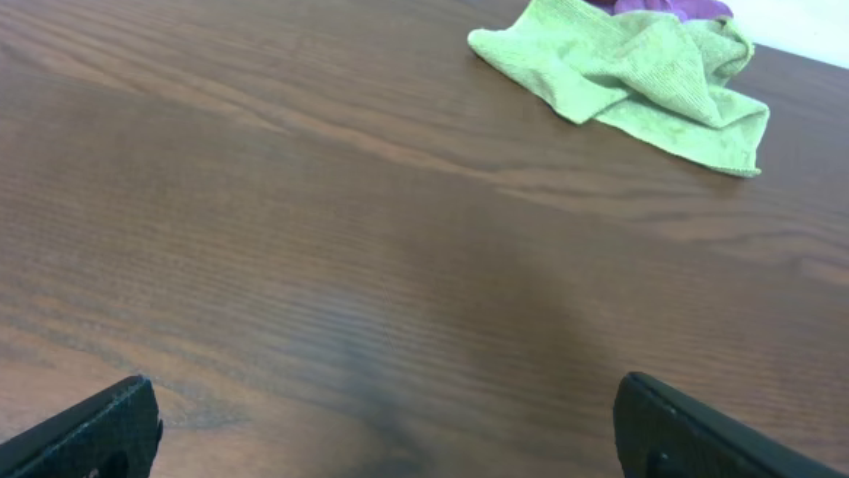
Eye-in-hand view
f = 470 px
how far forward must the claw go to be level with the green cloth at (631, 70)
0.325 metres
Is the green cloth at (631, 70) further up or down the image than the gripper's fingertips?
up
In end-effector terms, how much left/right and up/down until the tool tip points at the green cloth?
0.199 metres to the right and 0.038 metres up
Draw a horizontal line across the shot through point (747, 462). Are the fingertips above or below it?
above
